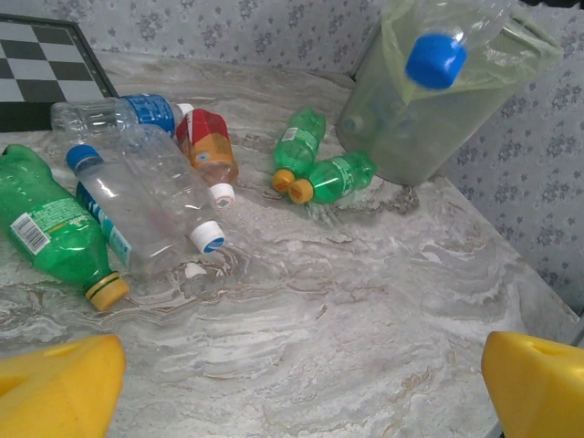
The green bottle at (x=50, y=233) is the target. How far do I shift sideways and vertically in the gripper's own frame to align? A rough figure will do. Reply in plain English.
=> The sideways and vertical offset from the gripper's axis to the green bottle at (x=50, y=233) is 20 centimetres left and 6 centimetres down.
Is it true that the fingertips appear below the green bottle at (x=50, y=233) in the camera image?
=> Yes.
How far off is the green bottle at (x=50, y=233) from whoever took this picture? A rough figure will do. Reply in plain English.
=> Somewhere near 28 centimetres.
